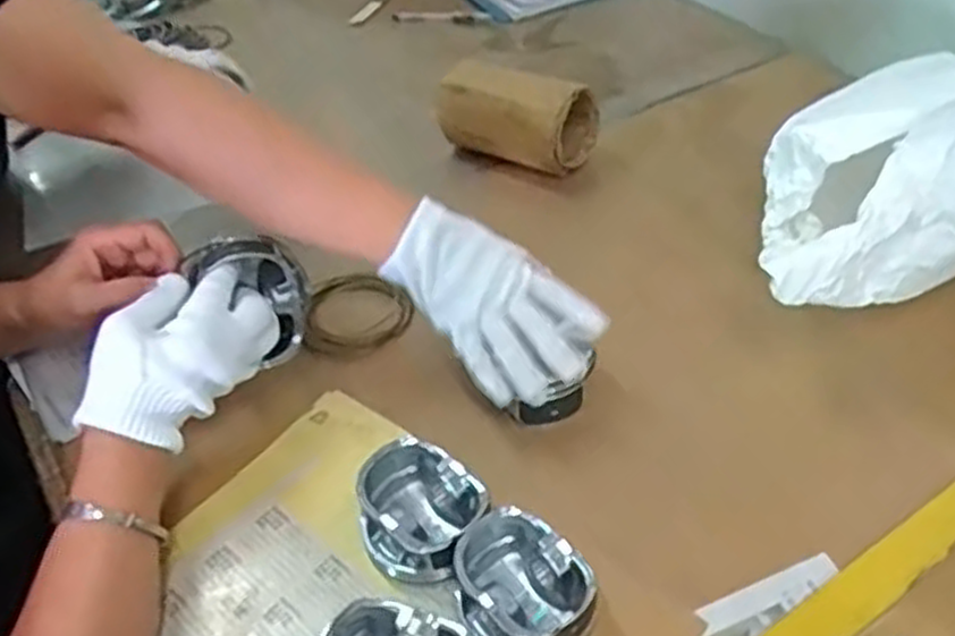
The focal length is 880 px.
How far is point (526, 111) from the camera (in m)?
0.826
